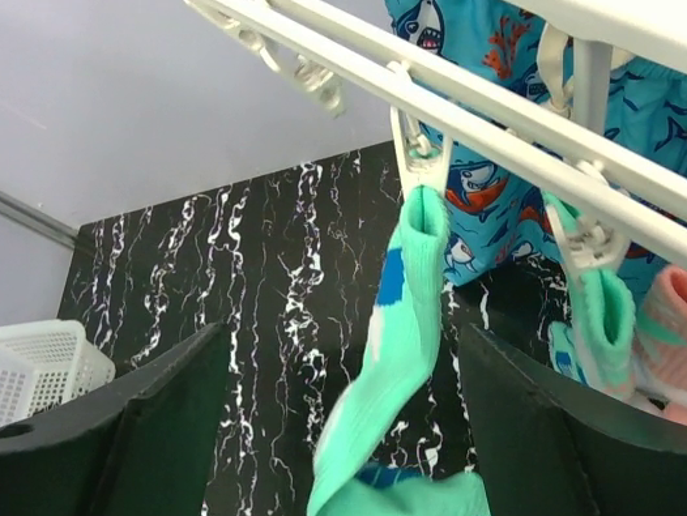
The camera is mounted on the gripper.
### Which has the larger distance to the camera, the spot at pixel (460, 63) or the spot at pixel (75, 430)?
spot at pixel (460, 63)

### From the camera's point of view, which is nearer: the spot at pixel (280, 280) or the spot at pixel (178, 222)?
spot at pixel (280, 280)

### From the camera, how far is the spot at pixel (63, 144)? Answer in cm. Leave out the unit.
78.1

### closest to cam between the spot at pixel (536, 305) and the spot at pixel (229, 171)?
spot at pixel (536, 305)

